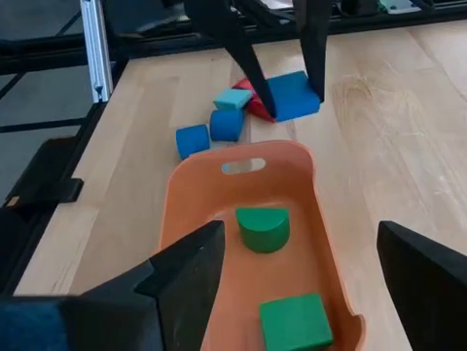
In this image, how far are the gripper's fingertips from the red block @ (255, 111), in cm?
25.9 centimetres away.
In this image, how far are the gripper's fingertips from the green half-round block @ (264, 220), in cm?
11.6 centimetres away.
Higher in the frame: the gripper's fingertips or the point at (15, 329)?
In the frame, the gripper's fingertips appear higher than the point at (15, 329).
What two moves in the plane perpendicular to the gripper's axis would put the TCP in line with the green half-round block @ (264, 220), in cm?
It's 1.7 centimetres left and 5.2 centimetres down in the gripper's frame.
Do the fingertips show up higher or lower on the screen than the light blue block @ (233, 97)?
In the photo, the fingertips appear lower than the light blue block @ (233, 97).
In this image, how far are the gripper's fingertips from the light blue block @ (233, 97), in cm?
26.6 centimetres away.
